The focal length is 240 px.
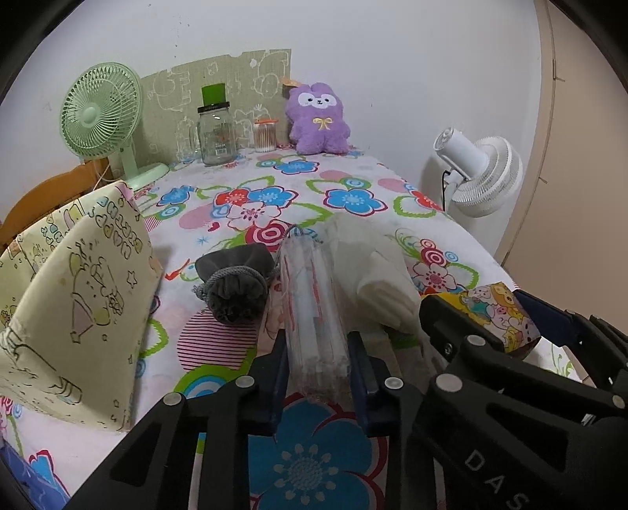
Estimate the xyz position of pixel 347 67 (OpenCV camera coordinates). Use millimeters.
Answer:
(83, -558, 468)

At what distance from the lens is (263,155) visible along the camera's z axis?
49.1 centimetres

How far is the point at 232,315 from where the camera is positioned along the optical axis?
14.5cm

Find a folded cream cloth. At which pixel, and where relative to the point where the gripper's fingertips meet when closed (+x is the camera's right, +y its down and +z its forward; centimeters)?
(373, 267), offset (3.0, -3.9, -0.5)

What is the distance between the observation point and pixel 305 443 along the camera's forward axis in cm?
10.3

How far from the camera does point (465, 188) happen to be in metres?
0.584

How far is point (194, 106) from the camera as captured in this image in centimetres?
45.9

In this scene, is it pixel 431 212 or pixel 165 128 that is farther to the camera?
pixel 165 128

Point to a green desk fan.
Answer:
(100, 110)

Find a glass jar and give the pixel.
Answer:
(216, 133)

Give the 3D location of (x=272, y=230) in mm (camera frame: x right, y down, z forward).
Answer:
(-46, -46, 247)

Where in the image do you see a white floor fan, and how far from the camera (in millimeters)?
(479, 177), 537 millimeters

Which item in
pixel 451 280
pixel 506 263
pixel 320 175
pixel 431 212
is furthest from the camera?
pixel 506 263

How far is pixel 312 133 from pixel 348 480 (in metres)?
0.552

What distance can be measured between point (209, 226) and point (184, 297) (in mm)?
111

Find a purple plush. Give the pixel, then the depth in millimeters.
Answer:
(318, 118), 454 millimeters

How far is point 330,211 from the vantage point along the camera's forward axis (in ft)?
0.918

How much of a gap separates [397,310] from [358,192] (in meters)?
0.244

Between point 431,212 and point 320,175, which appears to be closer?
point 431,212

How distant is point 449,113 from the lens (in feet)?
1.921

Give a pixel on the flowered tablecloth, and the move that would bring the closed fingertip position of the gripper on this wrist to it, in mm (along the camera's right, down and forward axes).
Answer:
[345, 200], offset (39, -131, 172)

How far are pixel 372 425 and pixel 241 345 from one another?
0.350 ft

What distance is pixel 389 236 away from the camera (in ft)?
0.789
